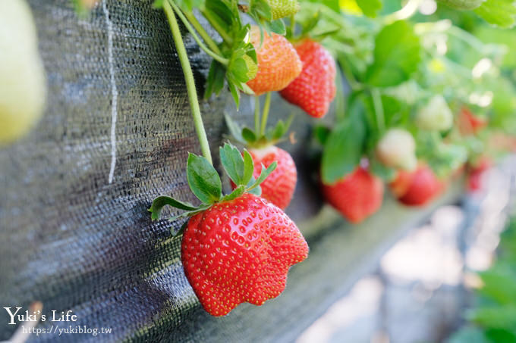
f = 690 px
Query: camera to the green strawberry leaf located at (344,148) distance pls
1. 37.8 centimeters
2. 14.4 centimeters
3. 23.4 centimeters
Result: 1. 37.8 centimeters
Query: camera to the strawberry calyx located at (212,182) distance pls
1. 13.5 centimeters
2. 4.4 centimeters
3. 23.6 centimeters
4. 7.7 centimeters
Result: 3. 23.6 centimeters
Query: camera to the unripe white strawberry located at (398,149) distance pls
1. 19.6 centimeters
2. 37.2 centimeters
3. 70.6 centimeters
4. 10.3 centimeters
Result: 2. 37.2 centimeters
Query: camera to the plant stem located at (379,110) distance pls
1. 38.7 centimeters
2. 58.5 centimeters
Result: 1. 38.7 centimeters
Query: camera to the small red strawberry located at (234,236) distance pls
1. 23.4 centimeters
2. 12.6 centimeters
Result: 1. 23.4 centimeters
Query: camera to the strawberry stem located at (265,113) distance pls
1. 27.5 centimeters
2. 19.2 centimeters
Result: 1. 27.5 centimeters
